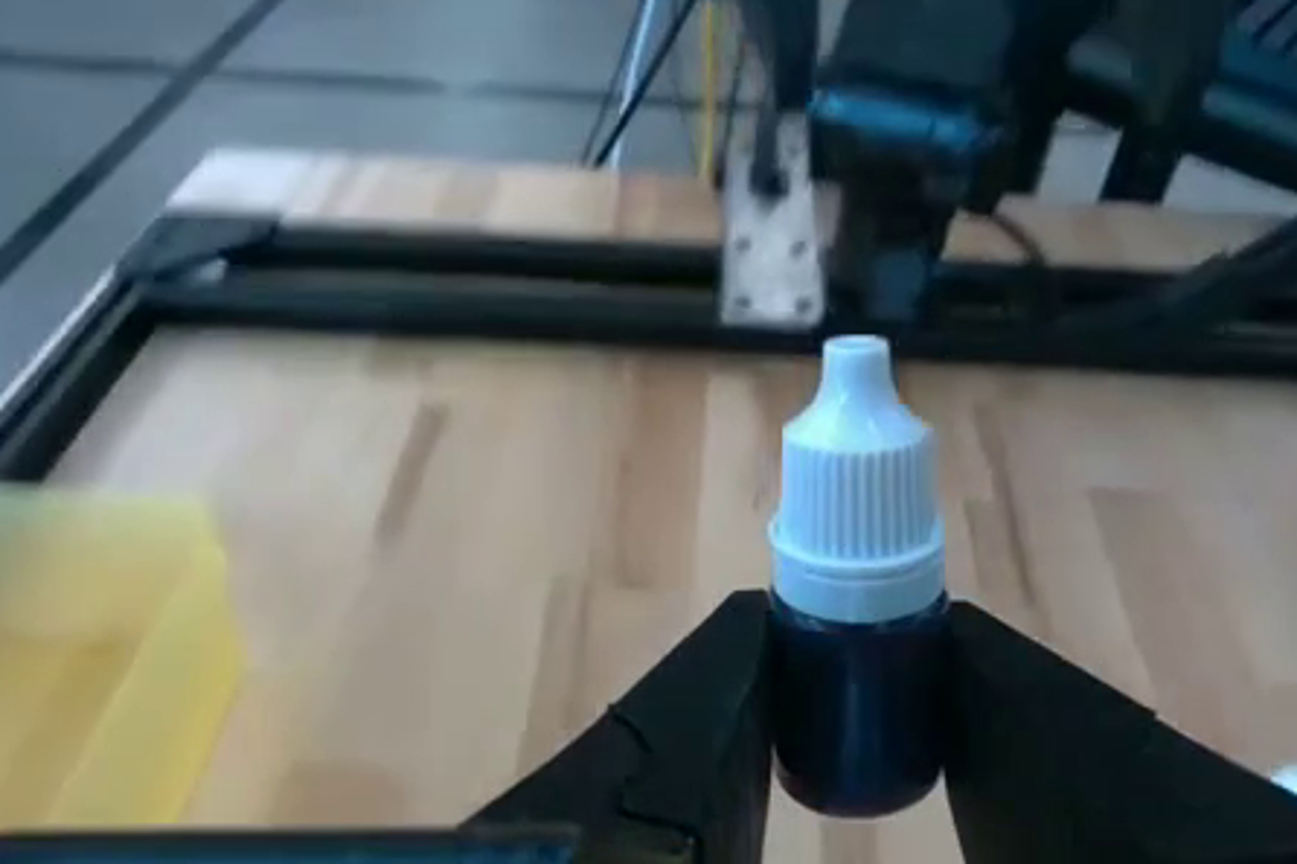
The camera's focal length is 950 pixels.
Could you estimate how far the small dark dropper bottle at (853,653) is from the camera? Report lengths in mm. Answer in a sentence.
The small dark dropper bottle at (853,653) is at a depth of 87 mm.
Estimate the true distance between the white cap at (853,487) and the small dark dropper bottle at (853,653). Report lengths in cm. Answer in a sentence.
The estimated distance from the small dark dropper bottle at (853,653) to the white cap at (853,487) is 1.6 cm.
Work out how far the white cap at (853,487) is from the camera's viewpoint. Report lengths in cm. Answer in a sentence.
In this image, the depth of the white cap at (853,487) is roughly 8.4 cm.
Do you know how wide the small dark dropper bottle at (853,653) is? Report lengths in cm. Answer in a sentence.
The small dark dropper bottle at (853,653) is approximately 1.6 cm in width.
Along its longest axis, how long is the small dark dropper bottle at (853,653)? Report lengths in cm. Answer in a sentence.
At full length, the small dark dropper bottle at (853,653) measures close to 4.6 cm.
